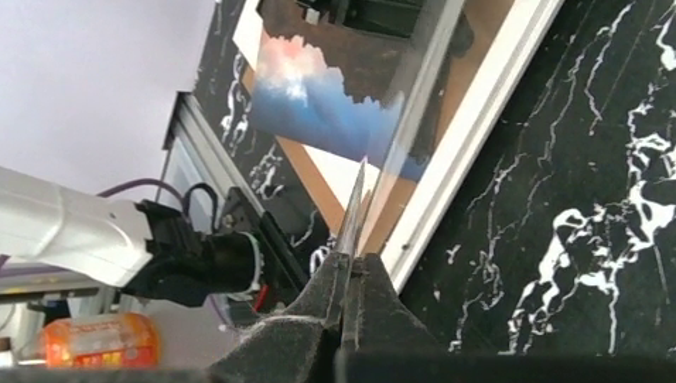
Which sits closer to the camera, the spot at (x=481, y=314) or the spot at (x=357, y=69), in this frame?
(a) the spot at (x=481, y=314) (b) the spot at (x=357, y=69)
a
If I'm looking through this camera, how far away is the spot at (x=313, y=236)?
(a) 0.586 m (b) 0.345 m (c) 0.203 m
a
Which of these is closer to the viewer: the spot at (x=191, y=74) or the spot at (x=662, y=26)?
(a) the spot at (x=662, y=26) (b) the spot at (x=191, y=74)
a
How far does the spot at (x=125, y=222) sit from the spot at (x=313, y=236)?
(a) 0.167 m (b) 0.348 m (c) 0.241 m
a
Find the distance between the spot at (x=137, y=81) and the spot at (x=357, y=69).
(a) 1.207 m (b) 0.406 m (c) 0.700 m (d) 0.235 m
b
